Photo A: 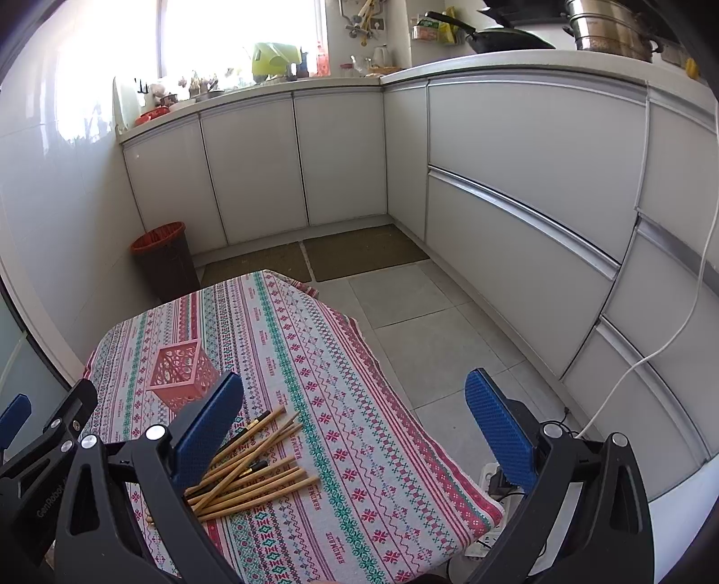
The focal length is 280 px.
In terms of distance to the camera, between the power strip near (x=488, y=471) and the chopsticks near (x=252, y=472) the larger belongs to the power strip.
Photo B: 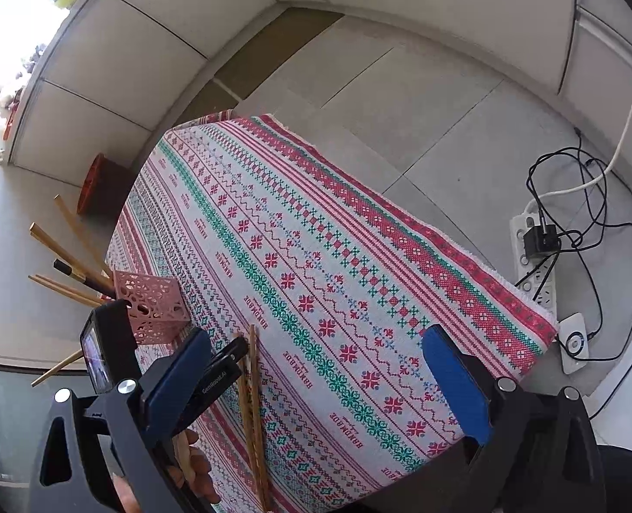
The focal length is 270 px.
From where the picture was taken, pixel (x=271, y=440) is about 224 mm away.
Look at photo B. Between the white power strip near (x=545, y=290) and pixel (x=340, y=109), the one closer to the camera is the white power strip near (x=545, y=290).
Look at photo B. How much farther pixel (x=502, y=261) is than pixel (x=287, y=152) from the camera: 86 mm.
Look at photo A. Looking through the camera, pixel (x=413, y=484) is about 256 mm away.
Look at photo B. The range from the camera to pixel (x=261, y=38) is 828 mm.
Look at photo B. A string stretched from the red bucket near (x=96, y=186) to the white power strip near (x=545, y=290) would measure 1267 mm.
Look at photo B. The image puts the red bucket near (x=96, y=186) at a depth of 707 mm.
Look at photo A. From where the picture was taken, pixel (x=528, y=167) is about 471 mm away.
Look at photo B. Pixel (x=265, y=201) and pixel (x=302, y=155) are 65 mm apart.
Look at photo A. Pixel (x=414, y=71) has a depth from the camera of 694 mm.
